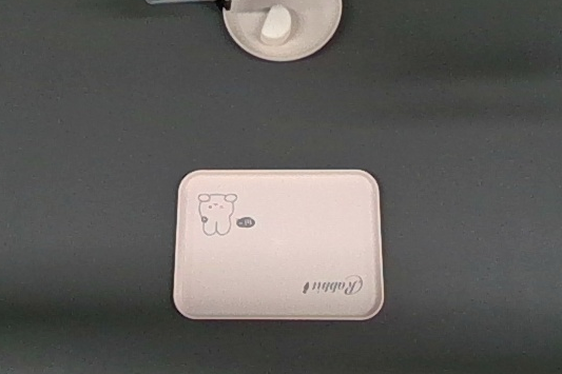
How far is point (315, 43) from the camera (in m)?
1.13
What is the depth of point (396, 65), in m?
1.12
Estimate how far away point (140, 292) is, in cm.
101.3
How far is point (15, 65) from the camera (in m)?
1.15
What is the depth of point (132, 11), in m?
1.17
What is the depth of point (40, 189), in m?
1.07
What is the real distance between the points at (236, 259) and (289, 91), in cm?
27.9
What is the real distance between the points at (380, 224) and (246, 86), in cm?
30.2
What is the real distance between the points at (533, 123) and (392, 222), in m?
0.27
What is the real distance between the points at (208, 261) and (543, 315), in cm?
48.4
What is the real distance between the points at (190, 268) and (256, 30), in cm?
39.8
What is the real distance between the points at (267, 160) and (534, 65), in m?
0.46
